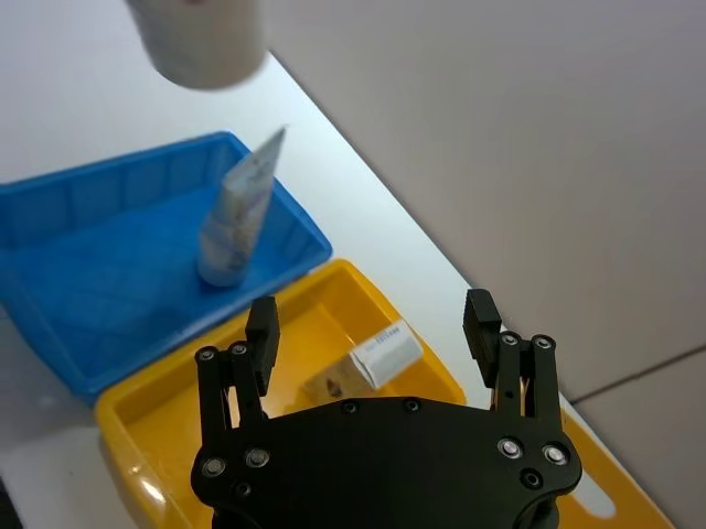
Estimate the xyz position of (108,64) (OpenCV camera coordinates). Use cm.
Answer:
(-29.9, -24.2, 52.1)

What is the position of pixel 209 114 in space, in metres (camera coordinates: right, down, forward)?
(-0.184, -0.188, 0.543)

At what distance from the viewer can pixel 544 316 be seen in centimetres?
50.8

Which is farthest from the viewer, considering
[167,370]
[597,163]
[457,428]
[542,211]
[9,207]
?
[542,211]

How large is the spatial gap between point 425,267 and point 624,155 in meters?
0.24

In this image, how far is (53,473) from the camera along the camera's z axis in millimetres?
298

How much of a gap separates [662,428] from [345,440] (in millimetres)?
486

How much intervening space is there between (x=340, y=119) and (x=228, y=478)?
593 mm

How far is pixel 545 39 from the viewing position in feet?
1.33

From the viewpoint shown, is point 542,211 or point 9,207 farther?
point 542,211

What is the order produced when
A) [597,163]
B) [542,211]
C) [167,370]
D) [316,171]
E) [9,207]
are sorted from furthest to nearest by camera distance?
[316,171], [542,211], [597,163], [9,207], [167,370]

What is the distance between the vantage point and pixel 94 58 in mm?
517

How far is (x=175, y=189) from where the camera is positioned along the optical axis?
447 mm

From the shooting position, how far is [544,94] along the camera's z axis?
0.42 m

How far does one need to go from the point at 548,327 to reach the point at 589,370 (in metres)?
0.06

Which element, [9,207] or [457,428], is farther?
[9,207]

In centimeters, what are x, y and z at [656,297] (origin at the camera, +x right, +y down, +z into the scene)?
(28.6, 3.2, 40.6)

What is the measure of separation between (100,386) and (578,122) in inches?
17.69

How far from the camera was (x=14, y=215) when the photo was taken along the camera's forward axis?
35.0 cm

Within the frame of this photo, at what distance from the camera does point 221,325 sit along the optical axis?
340 millimetres

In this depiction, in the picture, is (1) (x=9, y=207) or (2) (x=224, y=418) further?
(1) (x=9, y=207)

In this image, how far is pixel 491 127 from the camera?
0.47 metres

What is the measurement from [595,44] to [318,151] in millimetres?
332
